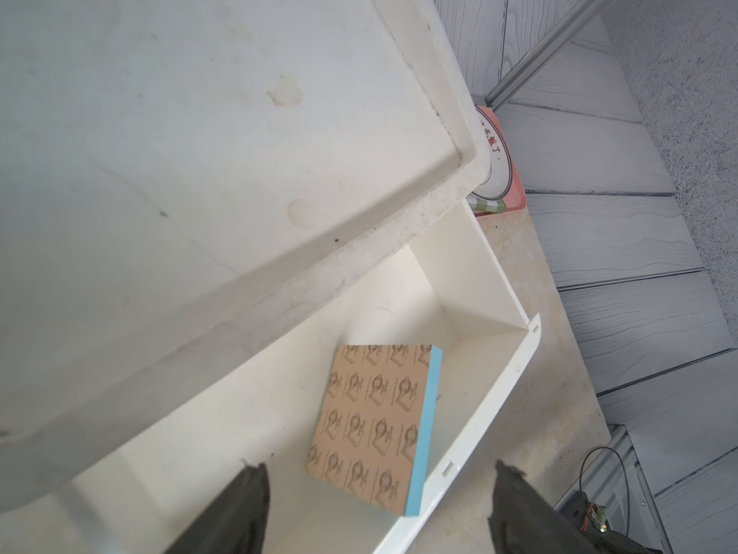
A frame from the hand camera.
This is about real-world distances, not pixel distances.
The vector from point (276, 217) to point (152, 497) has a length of 138 mm.
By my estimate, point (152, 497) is 145 mm from the camera.
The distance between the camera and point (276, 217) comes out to 133 mm.
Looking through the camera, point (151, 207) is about 111 mm away.
